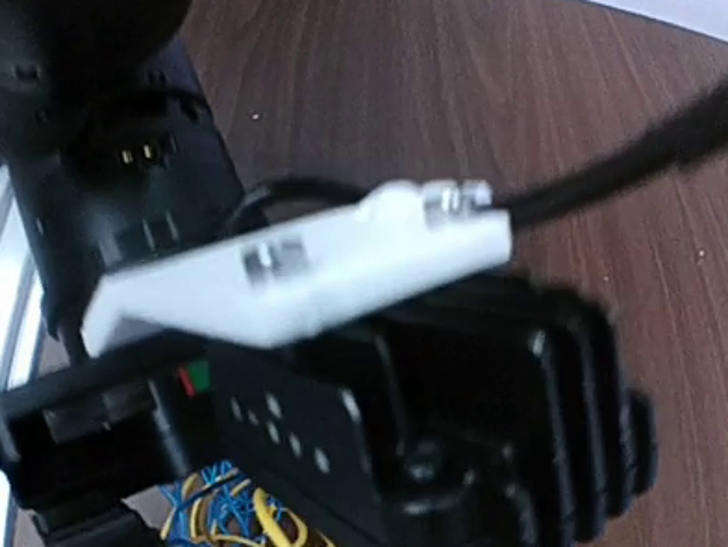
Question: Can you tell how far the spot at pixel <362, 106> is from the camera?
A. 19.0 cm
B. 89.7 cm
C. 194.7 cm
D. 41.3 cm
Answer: D

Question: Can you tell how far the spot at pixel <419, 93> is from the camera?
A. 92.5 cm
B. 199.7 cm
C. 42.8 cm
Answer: C

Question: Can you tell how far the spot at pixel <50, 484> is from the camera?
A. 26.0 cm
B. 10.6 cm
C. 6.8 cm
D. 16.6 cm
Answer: B

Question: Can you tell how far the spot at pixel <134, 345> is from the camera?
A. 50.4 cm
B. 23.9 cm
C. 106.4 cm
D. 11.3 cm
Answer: D

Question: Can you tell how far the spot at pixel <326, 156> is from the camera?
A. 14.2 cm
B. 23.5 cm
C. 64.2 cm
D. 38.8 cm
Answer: D

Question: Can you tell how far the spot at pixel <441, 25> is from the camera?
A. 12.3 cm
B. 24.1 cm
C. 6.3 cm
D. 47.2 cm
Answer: D

